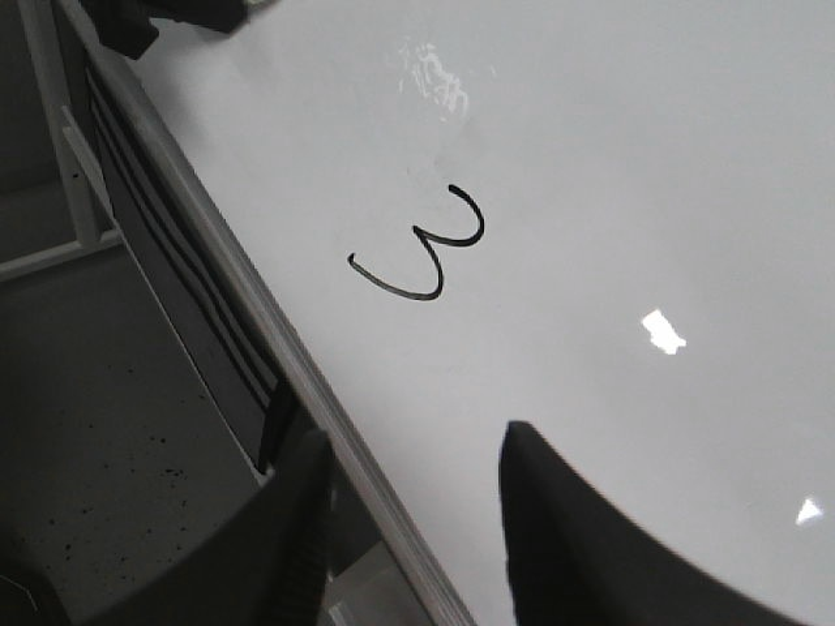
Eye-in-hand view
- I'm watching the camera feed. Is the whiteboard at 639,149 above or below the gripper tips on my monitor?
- The whiteboard at 639,149 appears above the gripper tips in the photo.
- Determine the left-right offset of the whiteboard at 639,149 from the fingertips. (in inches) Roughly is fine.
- It's 4 inches to the right.
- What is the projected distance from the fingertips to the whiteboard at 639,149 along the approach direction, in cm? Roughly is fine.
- It's 19 centimeters.
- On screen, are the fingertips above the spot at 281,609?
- Yes.
